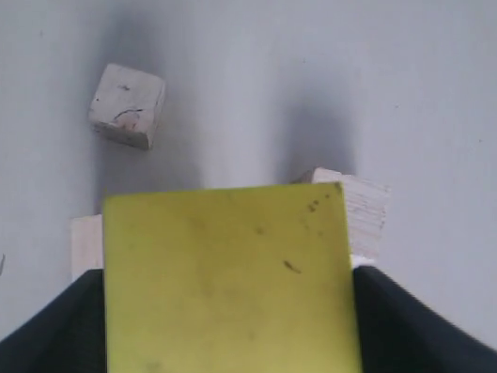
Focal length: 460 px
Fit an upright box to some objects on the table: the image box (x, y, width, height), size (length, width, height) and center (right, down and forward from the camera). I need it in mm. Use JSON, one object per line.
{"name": "white wooden block", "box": [89, 64, 76, 85], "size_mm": [43, 42, 39], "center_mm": [-80, -50, 309]}

